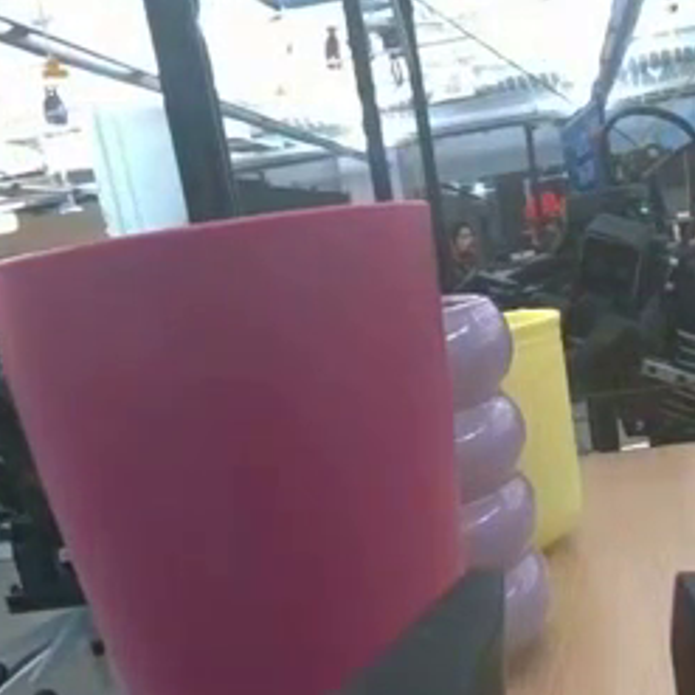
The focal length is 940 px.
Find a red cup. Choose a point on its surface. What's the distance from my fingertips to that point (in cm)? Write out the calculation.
Where the fingertips would meet: at (579, 636), depth ≈ 10.9 cm
Red cup: at (226, 358), depth ≈ 14.6 cm
Ahead = object depth − fingertip depth = 14.6 − 10.9 = 3.7 cm
Right of the fingertips ≈ -5.2 cm
Down from the fingertips ≈ -3.7 cm
Straight-line distance = √(ahead² + right² + down²) = √(3.7² + (-5.2)² + (-3.7)²) = 7.4 cm
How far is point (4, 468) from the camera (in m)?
0.845
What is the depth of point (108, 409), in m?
0.148
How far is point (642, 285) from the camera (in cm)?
63.1
